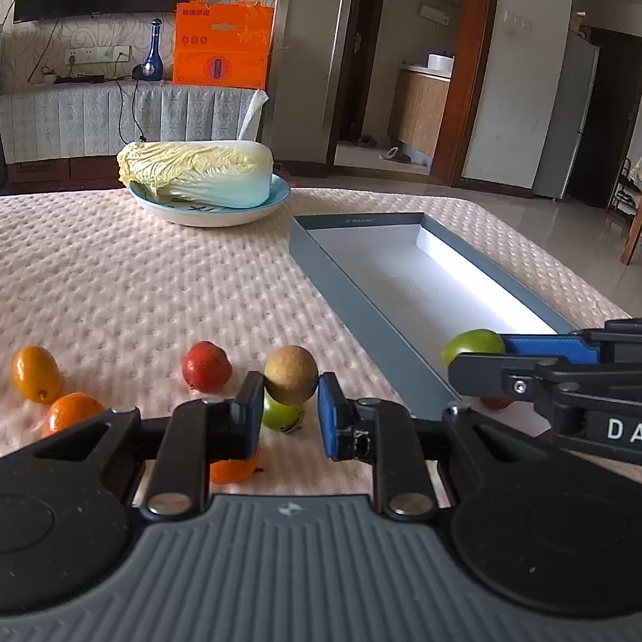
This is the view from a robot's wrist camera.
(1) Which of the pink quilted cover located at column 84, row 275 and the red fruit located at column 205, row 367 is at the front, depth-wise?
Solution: The nearer to the camera, of the pink quilted cover located at column 84, row 275 and the red fruit located at column 205, row 367, is the red fruit.
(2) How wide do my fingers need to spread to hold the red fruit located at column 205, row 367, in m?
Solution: The red fruit located at column 205, row 367 has a width of 0.030 metres.
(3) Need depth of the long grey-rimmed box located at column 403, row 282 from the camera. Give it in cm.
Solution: Looking through the camera, the long grey-rimmed box located at column 403, row 282 is about 40.3 centimetres away.
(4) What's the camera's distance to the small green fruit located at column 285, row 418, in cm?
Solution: The z-distance from the camera to the small green fruit located at column 285, row 418 is 22.4 centimetres.
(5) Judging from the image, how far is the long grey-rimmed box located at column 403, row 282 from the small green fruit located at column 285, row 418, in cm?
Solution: A straight line from the long grey-rimmed box located at column 403, row 282 to the small green fruit located at column 285, row 418 would be 22.8 centimetres long.
